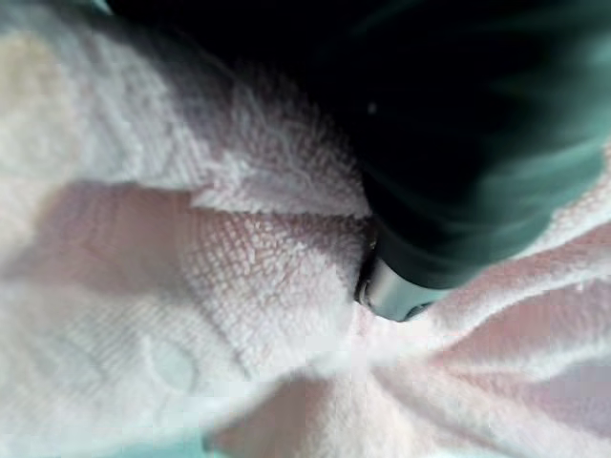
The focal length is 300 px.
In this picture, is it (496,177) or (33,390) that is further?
(33,390)

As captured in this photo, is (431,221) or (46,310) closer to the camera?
(431,221)

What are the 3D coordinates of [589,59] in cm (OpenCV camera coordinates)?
(4.7, -3.1, 4.9)

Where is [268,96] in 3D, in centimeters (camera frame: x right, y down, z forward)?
(-1.1, -4.0, 7.9)

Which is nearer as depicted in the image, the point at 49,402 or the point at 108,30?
the point at 108,30

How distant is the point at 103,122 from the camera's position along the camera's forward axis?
0.07 metres

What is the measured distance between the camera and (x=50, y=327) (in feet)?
0.34

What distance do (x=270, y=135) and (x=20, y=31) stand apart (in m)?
0.06

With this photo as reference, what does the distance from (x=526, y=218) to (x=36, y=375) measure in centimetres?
15.7

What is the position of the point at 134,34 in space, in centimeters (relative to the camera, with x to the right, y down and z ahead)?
(-3.9, -4.8, 6.7)

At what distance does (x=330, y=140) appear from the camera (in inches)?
3.27

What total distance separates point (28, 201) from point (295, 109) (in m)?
0.09

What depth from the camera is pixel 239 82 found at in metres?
0.08

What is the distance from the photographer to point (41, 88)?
0.07m

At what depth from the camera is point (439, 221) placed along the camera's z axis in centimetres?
7.5

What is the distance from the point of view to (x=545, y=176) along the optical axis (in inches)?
2.52

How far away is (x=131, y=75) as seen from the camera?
7.0cm

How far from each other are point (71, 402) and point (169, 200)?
77mm

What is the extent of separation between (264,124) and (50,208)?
0.08 meters

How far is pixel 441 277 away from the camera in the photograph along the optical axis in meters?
0.09

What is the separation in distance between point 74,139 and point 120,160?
0.035 feet
